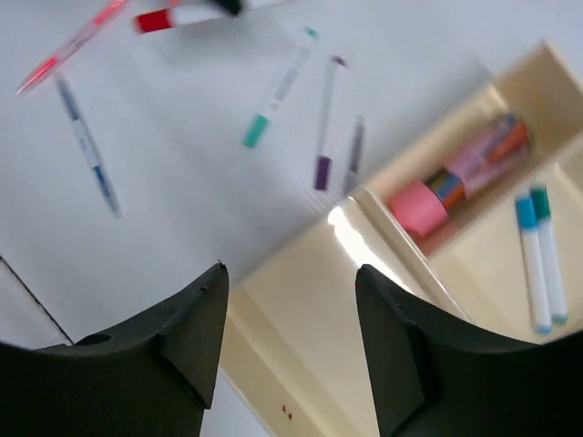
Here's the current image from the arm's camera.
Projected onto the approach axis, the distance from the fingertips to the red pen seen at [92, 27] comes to 0.29 meters.
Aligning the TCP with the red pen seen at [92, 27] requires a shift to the left.
